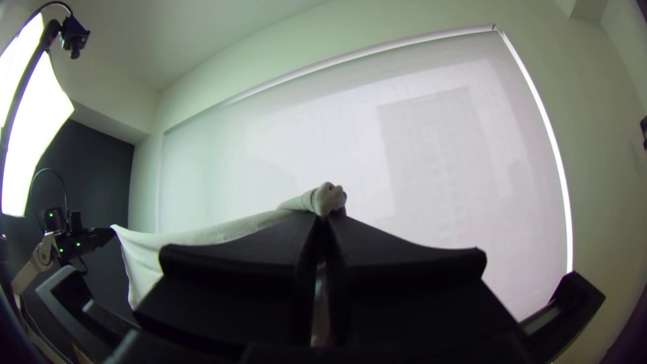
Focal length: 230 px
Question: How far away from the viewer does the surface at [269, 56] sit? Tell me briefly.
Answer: I'd say 0.988 m.

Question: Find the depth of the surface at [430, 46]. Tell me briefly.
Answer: 0.734 m.

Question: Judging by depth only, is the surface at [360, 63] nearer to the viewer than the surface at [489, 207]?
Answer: no

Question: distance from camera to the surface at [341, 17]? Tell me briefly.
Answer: I'd say 0.891 m.

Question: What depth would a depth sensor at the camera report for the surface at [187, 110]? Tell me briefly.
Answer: It's about 1.167 m away.

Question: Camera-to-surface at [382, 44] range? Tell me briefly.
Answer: The surface at [382, 44] sits about 0.787 m away.

